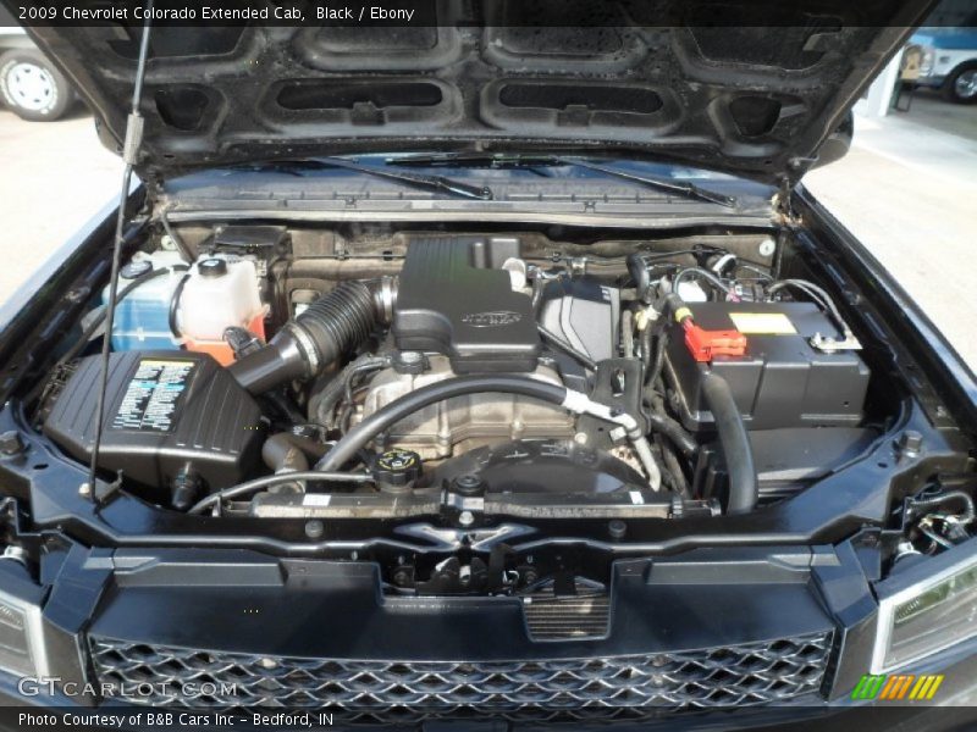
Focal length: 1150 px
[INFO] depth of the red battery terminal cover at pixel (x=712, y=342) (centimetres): 163
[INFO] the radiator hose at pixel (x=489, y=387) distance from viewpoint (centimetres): 152
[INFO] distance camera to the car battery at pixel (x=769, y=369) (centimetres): 162
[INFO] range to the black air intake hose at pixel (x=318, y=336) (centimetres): 175
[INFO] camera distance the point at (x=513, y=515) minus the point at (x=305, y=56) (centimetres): -34
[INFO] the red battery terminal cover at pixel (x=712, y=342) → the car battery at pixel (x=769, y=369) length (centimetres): 9
